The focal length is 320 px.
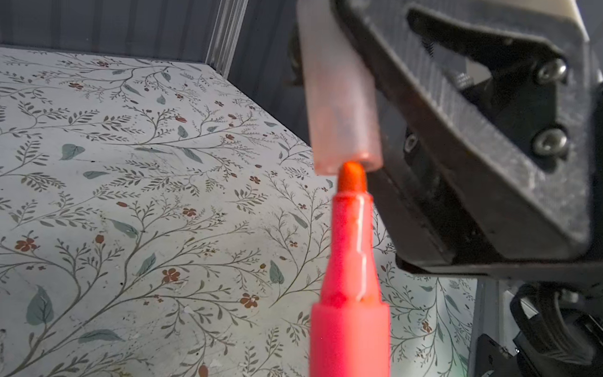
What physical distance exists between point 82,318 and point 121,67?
0.442m

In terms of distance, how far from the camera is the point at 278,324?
313 millimetres

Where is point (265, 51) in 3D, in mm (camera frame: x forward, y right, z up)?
(759, -72, 279)

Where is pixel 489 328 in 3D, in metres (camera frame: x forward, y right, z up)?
(0.446, 0.294, -0.205)

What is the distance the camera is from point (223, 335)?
283 millimetres

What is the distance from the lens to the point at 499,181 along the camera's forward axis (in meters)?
0.068

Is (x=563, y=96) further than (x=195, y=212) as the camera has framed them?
No

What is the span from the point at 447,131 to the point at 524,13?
0.047 m

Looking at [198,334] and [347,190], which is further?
[198,334]

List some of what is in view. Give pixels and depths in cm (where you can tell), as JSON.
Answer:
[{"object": "translucent pen cap", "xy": [339, 115], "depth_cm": 6.8}, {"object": "pink pen", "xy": [349, 357]}]

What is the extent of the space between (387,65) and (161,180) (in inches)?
15.29

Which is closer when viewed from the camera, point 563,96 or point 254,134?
point 563,96

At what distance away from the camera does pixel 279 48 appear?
0.736m

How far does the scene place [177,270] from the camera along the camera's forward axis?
31.9cm

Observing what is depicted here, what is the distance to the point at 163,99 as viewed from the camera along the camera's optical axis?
56.2 centimetres

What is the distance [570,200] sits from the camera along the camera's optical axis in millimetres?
70

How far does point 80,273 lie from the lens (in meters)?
0.283
